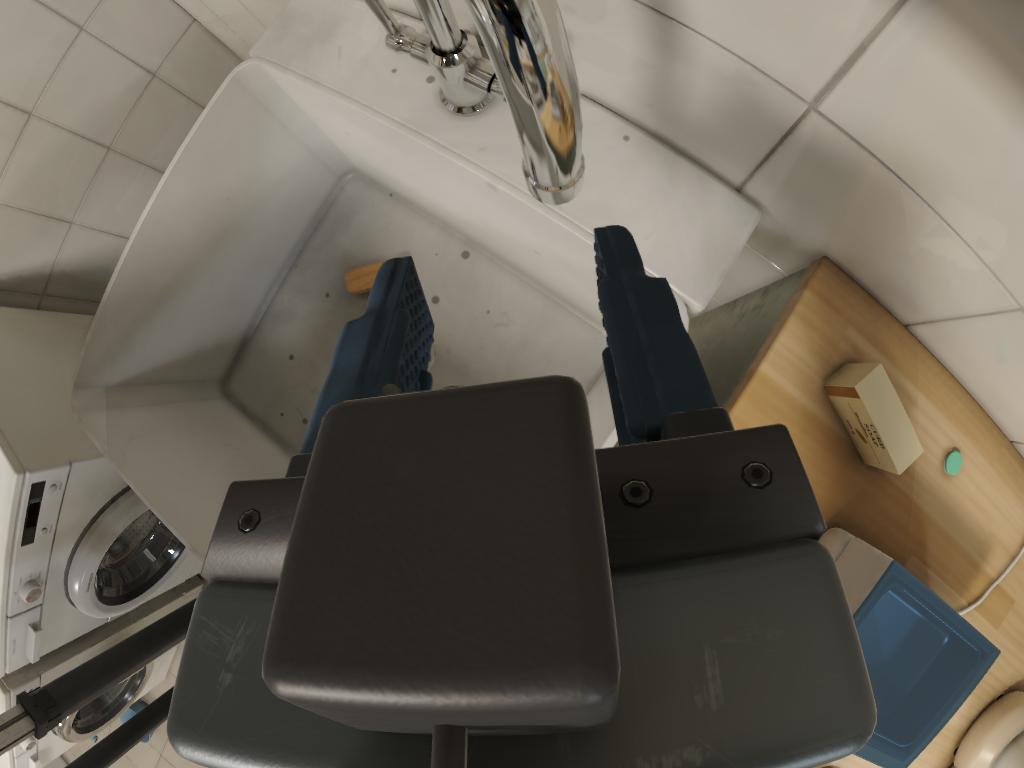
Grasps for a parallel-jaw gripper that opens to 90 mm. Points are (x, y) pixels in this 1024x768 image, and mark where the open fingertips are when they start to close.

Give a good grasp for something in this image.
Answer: [[936, 488], [962, 435]]

